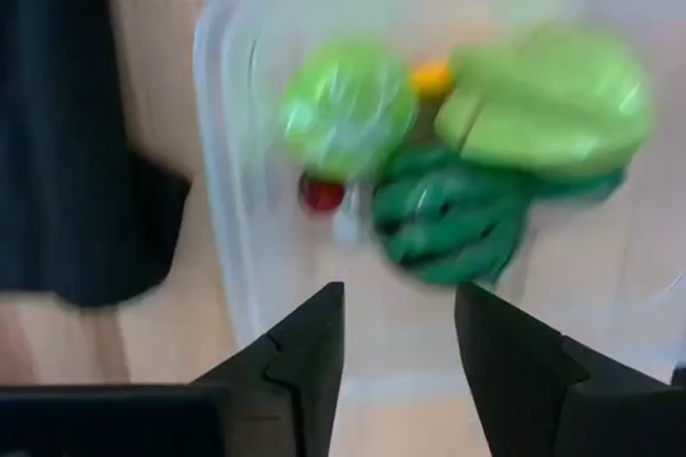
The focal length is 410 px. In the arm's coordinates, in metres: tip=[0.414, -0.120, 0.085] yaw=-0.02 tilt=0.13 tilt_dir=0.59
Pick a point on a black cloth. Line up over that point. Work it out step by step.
Black cloth: pixel (71, 208)
Where the gripper would land: (385, 251)
Gap right in the picture ≈ -0.122 m
Gap up in the picture ≈ 0.013 m
Picture right, in the arm's axes = (cos(yaw), sin(yaw)) = (cos(-0.02), sin(-0.02)) = (1.000, -0.020)
Picture up, in the arm's axes = (-sin(yaw), cos(yaw)) = (0.020, 1.000)
Move = gap right · picture right + gap up · picture up = -0.122 · (1.000, -0.020) + 0.013 · (0.020, 1.000) = (-0.122, 0.015) m
Target = tip + move = (0.414, -0.120) + (-0.122, 0.015) = (0.292, -0.105) m
Distance to move = √((-0.122)² + 0.015²) = 0.123 m
Lined up to begin with (within 0.02 m)? 0.123 ≥ 0.02, so no
